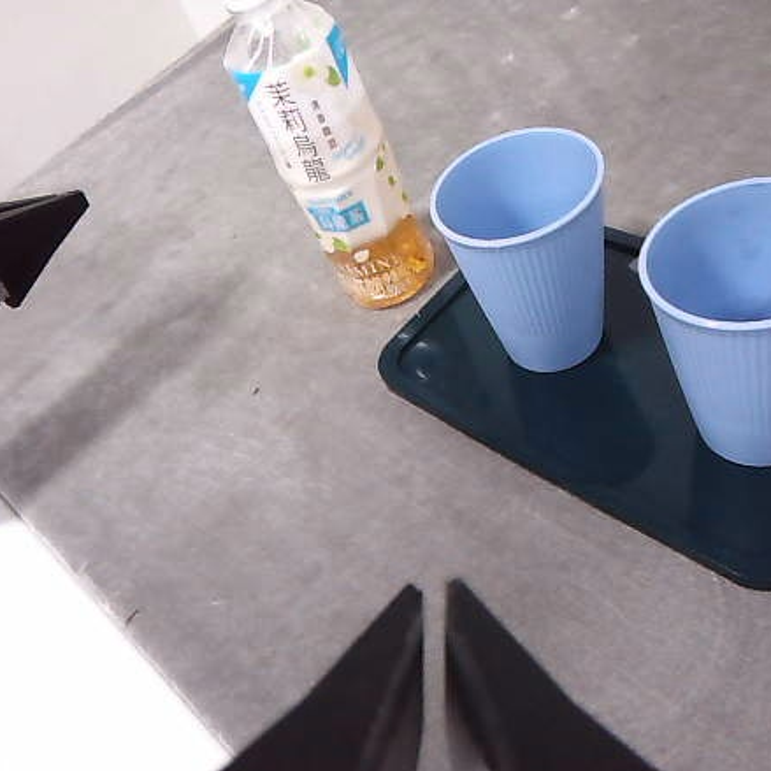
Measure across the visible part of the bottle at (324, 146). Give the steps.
True span ≈ 6.2 cm
Edges: (280, 169), (378, 119)
Apparent span = sqrt((378 - 280)^2 + (169 - 119)^2) = 110 px
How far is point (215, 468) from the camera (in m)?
0.475
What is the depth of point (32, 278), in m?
0.475
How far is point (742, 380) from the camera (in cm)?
31.0
